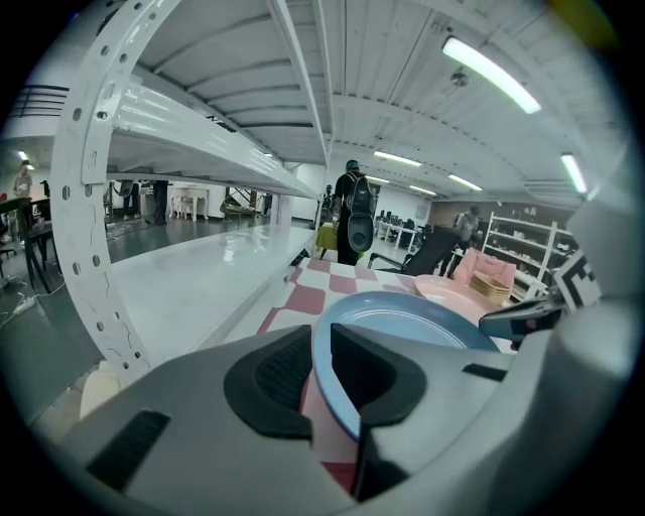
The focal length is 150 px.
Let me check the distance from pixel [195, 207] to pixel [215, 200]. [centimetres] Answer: I'd say 49.9 cm.
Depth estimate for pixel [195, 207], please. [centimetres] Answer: Approximately 262.6 cm.
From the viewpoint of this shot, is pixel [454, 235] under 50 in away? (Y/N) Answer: Y
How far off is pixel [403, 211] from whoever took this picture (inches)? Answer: 199.0 in.
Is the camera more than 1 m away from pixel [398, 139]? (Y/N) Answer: Y
